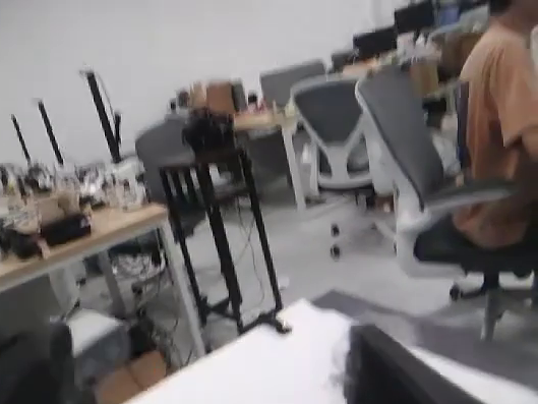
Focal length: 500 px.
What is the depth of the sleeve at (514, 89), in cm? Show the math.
True size ≈ 26.4 cm
Endpoints: (514, 43), (514, 142)
Size in pixels = 142 − 43 = 99 px
Depth = focal length × true size ÷ size in pixels = 500 × 26.4 ÷ 99 = 133.3 cm
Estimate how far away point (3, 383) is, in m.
0.087
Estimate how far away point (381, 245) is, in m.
3.006
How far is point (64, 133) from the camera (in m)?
4.819
